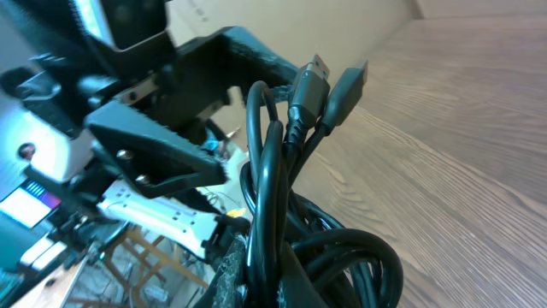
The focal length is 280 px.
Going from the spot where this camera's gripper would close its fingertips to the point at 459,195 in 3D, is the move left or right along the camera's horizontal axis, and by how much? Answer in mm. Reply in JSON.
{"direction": "right", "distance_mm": 286}

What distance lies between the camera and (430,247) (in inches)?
15.42

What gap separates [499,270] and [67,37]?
0.481 meters

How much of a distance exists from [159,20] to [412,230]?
43.4cm

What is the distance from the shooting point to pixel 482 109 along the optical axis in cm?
50.2

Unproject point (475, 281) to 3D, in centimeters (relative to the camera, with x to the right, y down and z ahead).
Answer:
(24.6, 15.6, 33.1)

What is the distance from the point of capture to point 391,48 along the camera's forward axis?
89.8 cm

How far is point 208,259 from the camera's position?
445 mm

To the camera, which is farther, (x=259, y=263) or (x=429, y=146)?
(x=429, y=146)

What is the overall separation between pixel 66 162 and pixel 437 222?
54.4 centimetres

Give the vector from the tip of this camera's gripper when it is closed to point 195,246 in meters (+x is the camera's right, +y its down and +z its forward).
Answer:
(-0.121, 0.116, 0.347)

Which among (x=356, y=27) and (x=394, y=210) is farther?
(x=356, y=27)

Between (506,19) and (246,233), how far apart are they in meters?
0.757

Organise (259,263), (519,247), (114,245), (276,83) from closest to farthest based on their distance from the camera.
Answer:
(259,263) → (276,83) → (519,247) → (114,245)

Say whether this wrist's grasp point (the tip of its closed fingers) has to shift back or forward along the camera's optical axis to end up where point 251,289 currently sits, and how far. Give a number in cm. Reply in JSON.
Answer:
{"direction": "back", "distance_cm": 3.2}

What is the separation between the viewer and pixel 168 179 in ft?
0.522

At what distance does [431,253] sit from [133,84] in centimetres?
41.9

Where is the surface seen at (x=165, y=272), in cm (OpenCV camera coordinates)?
(-98.7, 111.9, 257.7)

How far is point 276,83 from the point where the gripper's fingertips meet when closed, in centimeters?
13.6

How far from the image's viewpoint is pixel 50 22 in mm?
180

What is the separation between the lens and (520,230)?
339 millimetres

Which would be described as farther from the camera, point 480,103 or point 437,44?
point 437,44

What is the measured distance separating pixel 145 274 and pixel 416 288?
2.478 metres

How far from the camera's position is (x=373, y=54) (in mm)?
950

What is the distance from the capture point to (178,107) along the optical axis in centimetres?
19.6

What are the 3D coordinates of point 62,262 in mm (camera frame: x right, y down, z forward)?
(-1258, 662, 1660)

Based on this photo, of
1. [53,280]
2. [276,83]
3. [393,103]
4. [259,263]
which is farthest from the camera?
[53,280]
